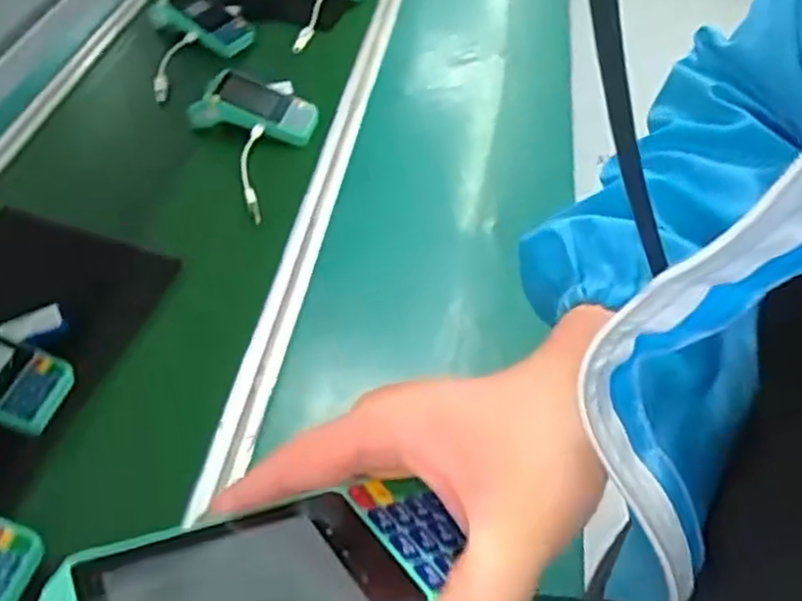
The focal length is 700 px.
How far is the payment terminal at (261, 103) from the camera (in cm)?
100.3
